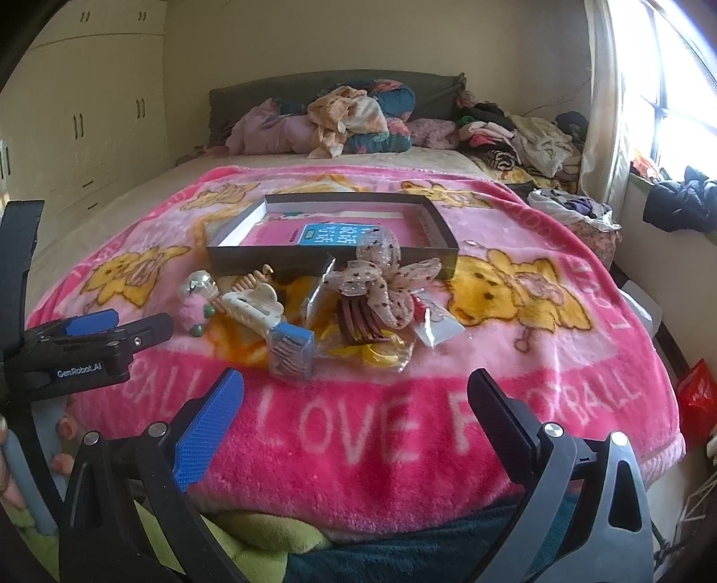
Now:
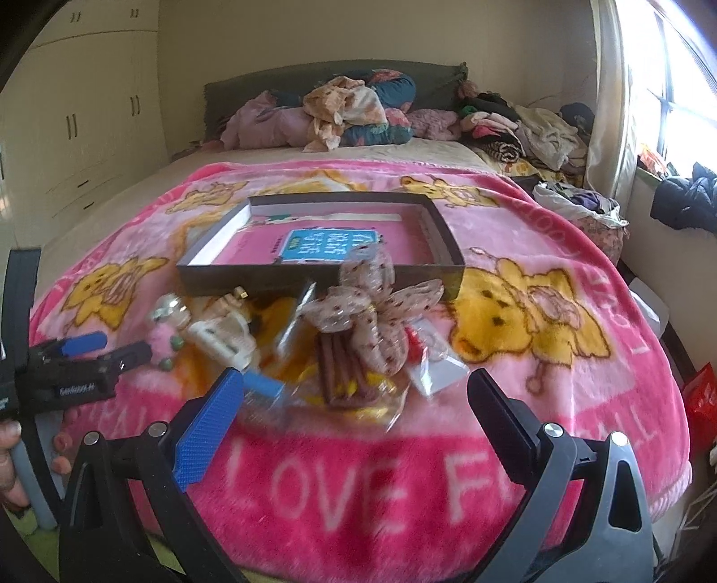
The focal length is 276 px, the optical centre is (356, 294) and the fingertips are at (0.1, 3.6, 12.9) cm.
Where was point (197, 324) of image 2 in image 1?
[229, 294]
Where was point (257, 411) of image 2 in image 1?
[289, 357]
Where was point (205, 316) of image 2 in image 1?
[234, 289]
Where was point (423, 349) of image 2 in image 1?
[426, 310]
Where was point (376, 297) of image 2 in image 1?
[386, 271]
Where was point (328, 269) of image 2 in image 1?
[346, 248]
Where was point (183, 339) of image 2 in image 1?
[214, 308]
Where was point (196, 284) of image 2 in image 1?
[225, 263]
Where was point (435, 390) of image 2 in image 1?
[437, 342]
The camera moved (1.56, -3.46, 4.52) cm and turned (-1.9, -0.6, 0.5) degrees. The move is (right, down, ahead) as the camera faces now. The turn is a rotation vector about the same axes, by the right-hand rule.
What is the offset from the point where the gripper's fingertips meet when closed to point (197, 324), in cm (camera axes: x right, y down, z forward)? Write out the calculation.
In image 1: (229, 294)
Lens distortion: too large to triangulate
Depth ≈ 21.8 cm
Right of the camera ≈ -14.3 cm
Down from the camera ≈ 2.6 cm
From the fingertips = (right, down, depth) - fingertips = (-14.3, 2.6, 21.8) - (0.1, 3.6, 12.9) = (-14.4, -1.0, 8.9) cm
Would closing now pinch that exact spot? no
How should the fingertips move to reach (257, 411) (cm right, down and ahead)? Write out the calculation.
In image 1: (289, 357)
Lens distortion: too large to triangulate
Depth ≈ 15.4 cm
Right of the camera ≈ -6.2 cm
Down from the camera ≈ 7.3 cm
From the fingertips = (right, down, depth) - fingertips = (-6.2, 7.3, 15.4) - (0.1, 3.6, 12.9) = (-6.3, 3.7, 2.5) cm
Would closing now pinch that exact spot? no
